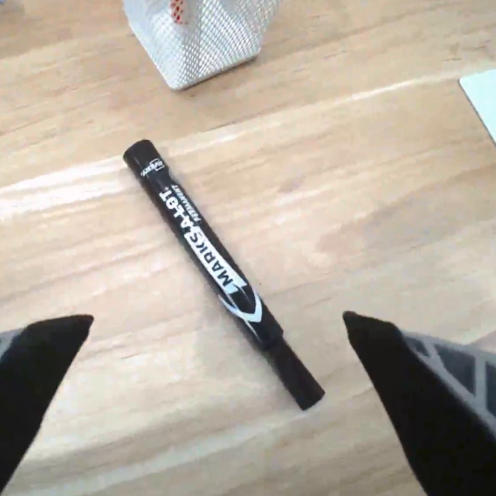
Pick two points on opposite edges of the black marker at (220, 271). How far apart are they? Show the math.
Real size ≈ 16.5 cm
Edge pixels: (132, 145), (315, 405)
Size in the image = √((315 − 132)² + (405 − 145)²) = 318 px
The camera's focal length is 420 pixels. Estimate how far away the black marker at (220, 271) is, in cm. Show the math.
Depth = focal length × real size ÷ size in the image = 420 × 16.5 ÷ 318 = 21.8 cm
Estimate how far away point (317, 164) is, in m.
0.26
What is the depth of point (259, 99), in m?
0.27
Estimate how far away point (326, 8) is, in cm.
30.2
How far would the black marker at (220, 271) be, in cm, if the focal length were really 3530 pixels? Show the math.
Depth = focal length × real size ÷ size in the image = 3530 × 16.5 ÷ 318 = 183.2 cm
